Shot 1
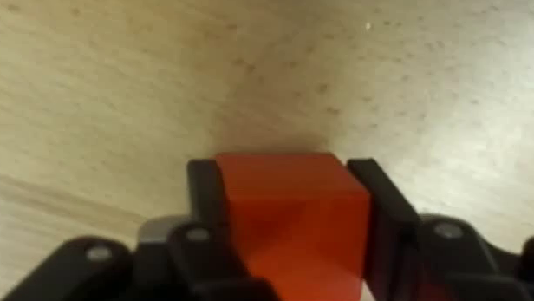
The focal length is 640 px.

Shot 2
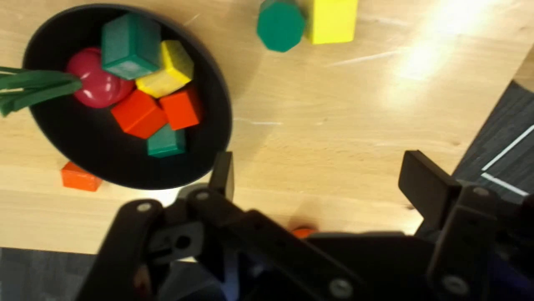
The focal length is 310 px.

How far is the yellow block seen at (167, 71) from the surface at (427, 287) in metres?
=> 0.249
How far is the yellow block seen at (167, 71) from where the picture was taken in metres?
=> 0.262
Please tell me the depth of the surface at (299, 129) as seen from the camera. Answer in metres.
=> 0.344
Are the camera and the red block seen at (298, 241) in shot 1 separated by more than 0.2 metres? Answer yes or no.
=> No.
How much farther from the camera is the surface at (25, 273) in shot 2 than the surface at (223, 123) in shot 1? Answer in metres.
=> 1.856
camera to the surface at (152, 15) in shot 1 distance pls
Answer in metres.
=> 0.160
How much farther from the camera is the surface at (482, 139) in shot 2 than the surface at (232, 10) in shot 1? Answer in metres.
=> 1.182
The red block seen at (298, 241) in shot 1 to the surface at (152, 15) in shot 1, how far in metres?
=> 0.067
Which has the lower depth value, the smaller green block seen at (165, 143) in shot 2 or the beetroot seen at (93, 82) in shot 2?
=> beetroot
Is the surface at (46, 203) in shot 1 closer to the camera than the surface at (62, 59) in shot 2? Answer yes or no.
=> Yes.
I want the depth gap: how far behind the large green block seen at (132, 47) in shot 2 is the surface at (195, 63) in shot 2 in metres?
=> 0.062
